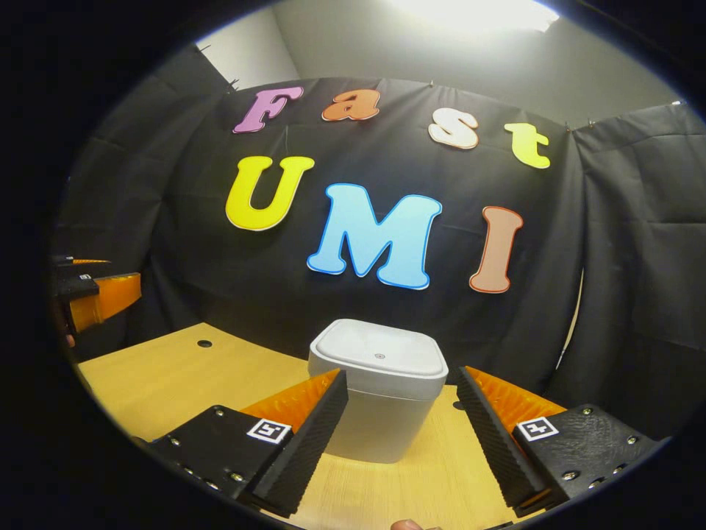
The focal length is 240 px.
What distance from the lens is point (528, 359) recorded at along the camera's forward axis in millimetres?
567

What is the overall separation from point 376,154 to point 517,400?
76.9cm

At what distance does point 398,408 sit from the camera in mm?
261

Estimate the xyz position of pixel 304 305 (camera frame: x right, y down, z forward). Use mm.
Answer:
(-155, 138, 706)

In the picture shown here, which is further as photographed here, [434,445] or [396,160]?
[396,160]

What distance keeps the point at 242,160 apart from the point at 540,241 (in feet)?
3.673

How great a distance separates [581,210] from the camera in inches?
19.86

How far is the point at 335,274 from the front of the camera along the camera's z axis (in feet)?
2.217

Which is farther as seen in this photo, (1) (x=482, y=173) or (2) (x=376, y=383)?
(1) (x=482, y=173)

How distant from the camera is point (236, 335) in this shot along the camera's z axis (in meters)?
0.782

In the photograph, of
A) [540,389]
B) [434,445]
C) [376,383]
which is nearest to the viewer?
[376,383]

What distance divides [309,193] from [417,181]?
334mm

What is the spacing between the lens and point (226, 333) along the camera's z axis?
792mm

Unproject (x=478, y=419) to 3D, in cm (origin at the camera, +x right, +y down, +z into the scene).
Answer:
(6.0, 9.2, 8.3)

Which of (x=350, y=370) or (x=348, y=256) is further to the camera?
(x=348, y=256)

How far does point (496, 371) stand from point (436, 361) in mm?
554

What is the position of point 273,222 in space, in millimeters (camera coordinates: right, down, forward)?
(-255, -150, 701)

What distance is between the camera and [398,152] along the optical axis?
0.663 metres

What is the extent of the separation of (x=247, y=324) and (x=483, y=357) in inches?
33.04

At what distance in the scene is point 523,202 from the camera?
0.591 m

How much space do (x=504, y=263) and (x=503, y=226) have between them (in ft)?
0.438

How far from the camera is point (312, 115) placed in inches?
28.39

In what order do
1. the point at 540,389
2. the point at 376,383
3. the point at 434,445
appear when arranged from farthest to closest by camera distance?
1. the point at 540,389
2. the point at 434,445
3. the point at 376,383
